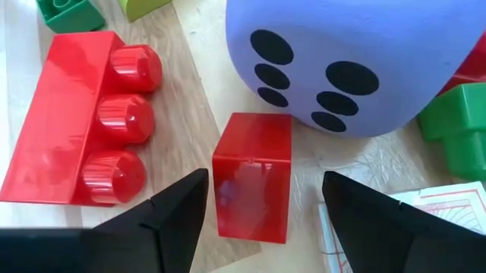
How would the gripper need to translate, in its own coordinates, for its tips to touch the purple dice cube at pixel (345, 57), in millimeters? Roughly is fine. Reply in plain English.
Roughly 20 millimeters right, 53 millimeters up and 19 millimeters back.
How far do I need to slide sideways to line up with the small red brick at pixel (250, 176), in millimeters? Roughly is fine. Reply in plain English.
7 millimeters left or so.
